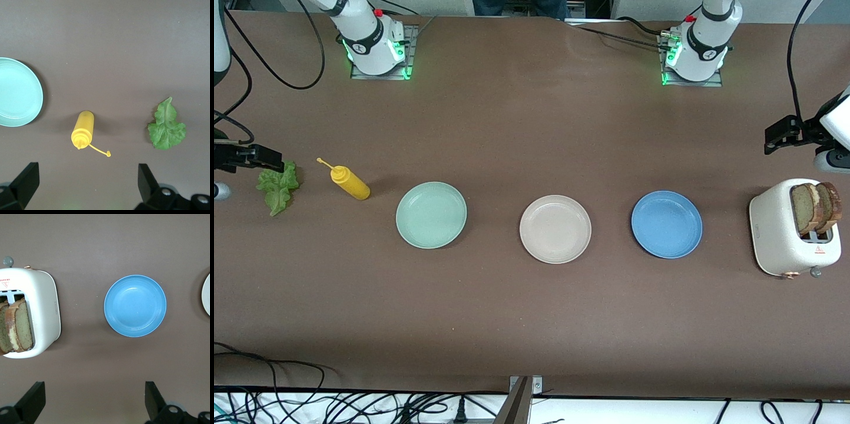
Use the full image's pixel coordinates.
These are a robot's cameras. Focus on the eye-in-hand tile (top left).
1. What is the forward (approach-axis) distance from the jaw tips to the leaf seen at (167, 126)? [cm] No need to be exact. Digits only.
35
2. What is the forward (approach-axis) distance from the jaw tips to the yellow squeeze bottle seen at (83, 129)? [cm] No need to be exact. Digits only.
22
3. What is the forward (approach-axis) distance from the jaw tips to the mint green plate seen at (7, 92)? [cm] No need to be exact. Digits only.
33
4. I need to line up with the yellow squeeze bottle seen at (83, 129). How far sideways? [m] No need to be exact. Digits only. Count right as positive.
-0.03
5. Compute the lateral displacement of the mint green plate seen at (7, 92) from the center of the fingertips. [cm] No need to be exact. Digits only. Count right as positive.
-26
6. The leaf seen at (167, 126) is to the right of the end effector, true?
yes
